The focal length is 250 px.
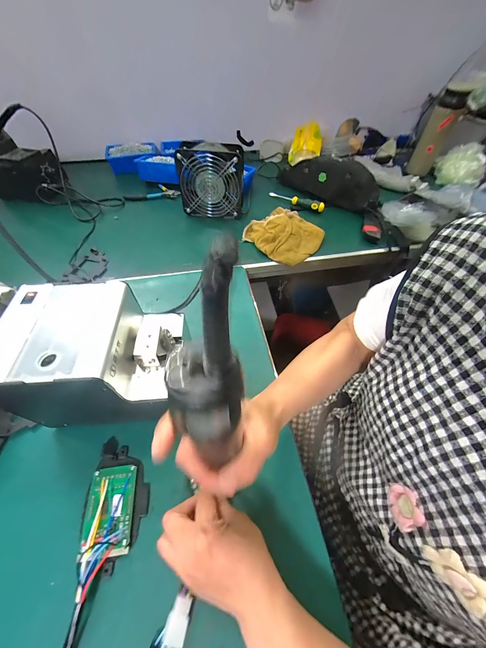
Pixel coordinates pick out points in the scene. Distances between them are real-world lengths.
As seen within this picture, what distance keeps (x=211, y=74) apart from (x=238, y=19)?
37.4 centimetres

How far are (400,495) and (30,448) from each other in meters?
0.448

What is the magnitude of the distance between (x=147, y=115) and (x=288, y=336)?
5.116 feet

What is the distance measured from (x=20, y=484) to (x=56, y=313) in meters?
0.231

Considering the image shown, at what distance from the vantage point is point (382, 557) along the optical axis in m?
0.306

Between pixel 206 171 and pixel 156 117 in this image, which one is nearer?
pixel 206 171

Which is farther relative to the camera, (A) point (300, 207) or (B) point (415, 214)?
(A) point (300, 207)

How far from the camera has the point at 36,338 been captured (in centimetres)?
24.5

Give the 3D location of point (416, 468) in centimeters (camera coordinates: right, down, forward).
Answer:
(16.2, 13.5, 22.9)

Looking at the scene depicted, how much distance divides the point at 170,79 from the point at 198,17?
429 millimetres

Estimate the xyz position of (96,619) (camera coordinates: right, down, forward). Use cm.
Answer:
(-13.9, 28.2, 23.3)

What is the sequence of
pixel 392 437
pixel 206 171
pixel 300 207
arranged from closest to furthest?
1. pixel 392 437
2. pixel 206 171
3. pixel 300 207

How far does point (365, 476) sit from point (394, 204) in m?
0.660

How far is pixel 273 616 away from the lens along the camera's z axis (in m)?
0.195

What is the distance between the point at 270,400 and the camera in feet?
0.838

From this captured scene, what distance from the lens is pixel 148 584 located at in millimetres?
249

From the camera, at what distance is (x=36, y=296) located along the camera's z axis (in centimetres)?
27.5

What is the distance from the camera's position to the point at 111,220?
64.6cm

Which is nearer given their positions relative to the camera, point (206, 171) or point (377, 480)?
point (377, 480)

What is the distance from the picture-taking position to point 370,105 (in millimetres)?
769

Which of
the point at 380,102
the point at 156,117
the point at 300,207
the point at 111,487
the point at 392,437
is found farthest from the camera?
the point at 156,117

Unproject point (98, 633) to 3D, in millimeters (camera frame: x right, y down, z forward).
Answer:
(-135, 289, 229)

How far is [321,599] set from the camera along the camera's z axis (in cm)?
23.0
